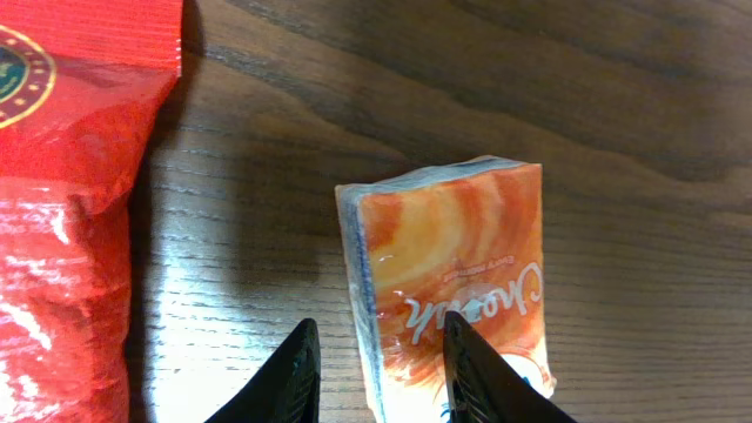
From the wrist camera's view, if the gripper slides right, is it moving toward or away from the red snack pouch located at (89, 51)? away from
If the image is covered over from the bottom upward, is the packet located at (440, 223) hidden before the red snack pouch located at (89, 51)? yes
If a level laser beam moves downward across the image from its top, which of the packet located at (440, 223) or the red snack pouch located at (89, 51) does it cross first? the red snack pouch
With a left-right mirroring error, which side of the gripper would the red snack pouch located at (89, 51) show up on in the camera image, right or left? right
